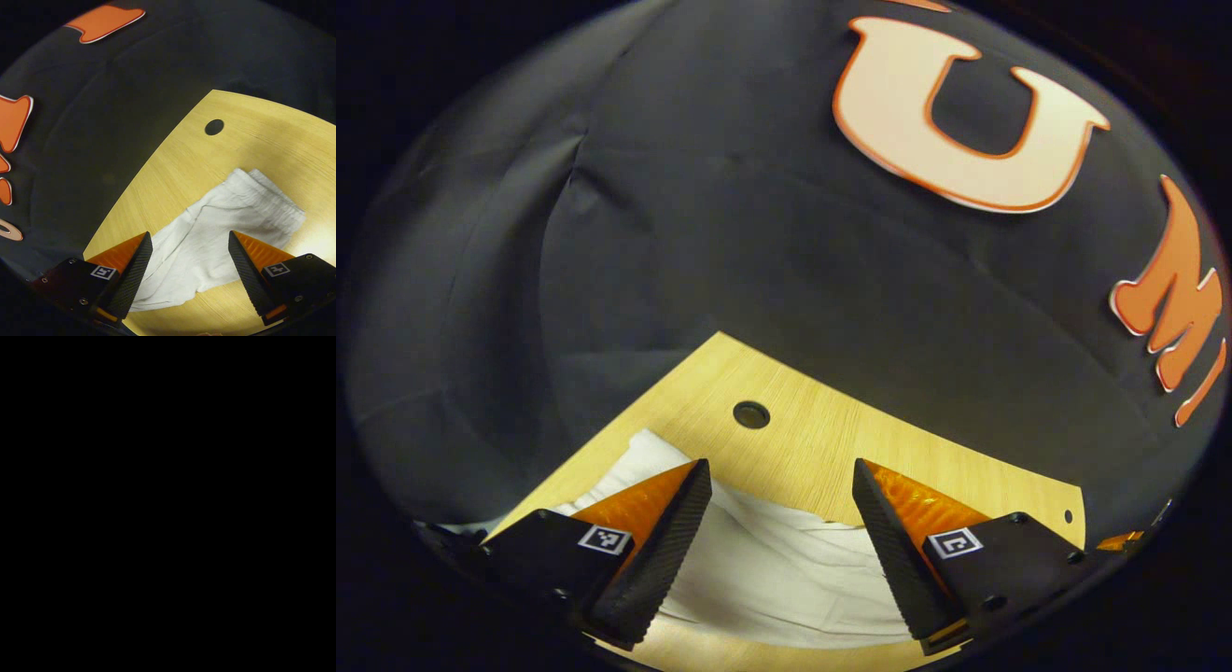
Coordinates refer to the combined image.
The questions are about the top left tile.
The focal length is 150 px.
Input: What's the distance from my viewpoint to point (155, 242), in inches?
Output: 12.9 inches
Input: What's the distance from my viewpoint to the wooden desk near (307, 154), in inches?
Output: 7.6 inches
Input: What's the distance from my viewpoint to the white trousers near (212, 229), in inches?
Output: 10.0 inches
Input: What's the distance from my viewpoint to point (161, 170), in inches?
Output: 17.9 inches
